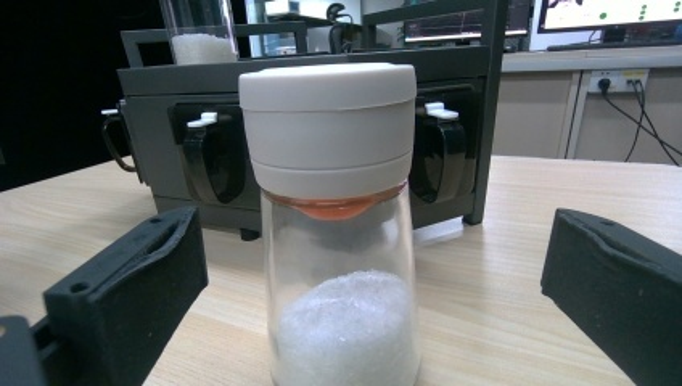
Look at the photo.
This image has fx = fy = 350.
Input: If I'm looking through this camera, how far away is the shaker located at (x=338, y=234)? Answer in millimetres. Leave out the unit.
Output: 114
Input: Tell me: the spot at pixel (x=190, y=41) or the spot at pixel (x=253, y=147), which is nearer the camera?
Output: spot at pixel (x=253, y=147)
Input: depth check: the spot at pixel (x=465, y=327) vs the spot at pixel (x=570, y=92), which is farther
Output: spot at pixel (x=570, y=92)
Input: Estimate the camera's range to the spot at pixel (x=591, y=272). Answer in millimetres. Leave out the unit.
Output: 75
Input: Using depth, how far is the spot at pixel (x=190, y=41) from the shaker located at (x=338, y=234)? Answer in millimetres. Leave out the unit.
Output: 270
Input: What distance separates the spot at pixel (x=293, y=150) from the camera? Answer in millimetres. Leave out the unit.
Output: 103
